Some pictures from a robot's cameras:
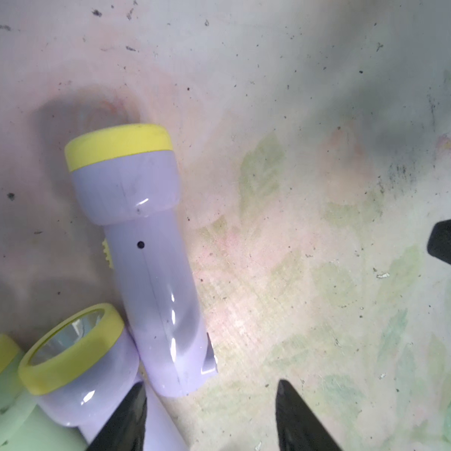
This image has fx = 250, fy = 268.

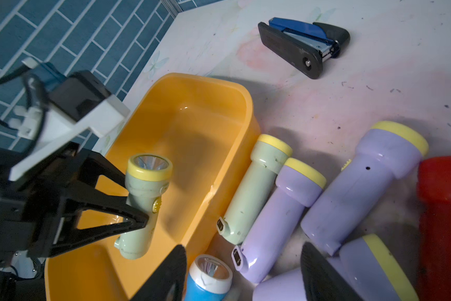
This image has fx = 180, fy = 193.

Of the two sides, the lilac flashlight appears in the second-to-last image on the left.
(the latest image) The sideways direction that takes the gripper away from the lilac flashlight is left.
